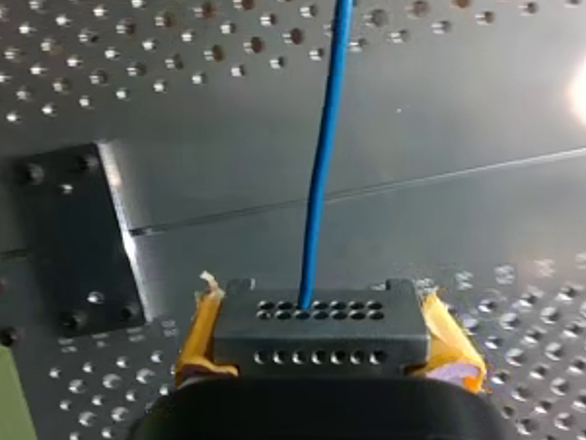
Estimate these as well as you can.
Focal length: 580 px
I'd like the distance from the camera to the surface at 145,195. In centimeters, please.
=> About 30.9 centimeters from the camera.
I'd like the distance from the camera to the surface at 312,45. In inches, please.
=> About 11.3 inches.
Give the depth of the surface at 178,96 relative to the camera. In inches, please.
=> Its depth is about 11.7 inches.
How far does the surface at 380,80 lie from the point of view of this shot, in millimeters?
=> Depth: 286 millimeters.
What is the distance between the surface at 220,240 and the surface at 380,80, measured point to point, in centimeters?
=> Approximately 11.5 centimeters.
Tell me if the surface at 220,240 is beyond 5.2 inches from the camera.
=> yes
